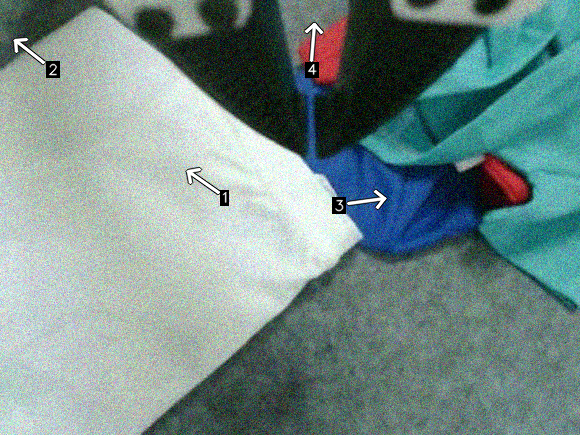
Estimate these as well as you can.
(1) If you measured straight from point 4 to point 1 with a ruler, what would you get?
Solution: roughly 0.130 m
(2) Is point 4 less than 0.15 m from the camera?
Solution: no
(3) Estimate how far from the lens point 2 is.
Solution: roughly 0.238 m
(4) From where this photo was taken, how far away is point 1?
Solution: roughly 0.237 m
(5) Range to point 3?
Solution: roughly 0.238 m
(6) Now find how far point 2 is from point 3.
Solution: roughly 0.235 m
